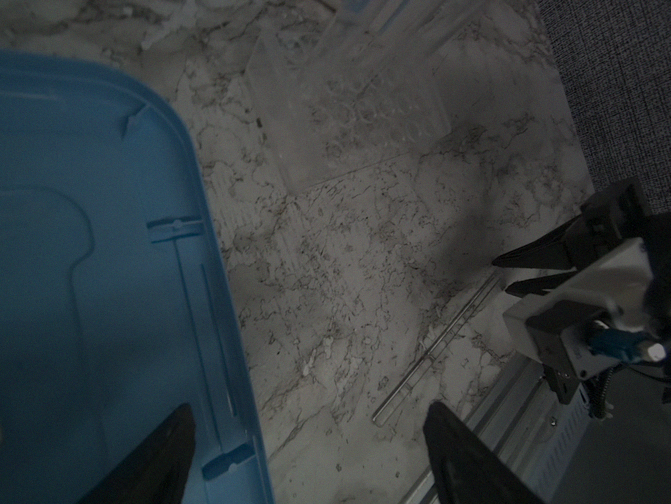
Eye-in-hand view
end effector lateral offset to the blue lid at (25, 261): Left: 10.9 cm
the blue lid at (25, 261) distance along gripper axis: 3.7 cm
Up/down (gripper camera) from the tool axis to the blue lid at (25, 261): Up
